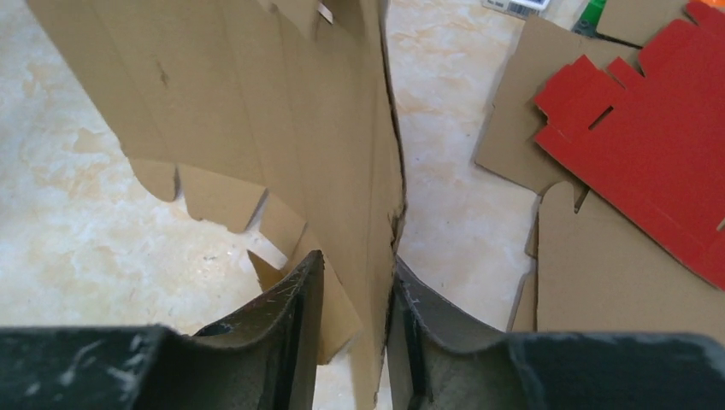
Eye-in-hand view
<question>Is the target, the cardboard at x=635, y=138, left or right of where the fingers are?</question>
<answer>right</answer>
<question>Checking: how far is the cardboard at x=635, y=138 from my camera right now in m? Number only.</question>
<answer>0.313</answer>
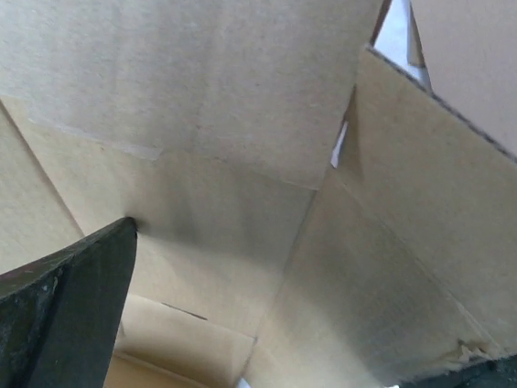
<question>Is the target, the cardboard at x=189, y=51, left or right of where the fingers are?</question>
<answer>left</answer>
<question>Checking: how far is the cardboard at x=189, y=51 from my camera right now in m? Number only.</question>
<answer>0.085</answer>
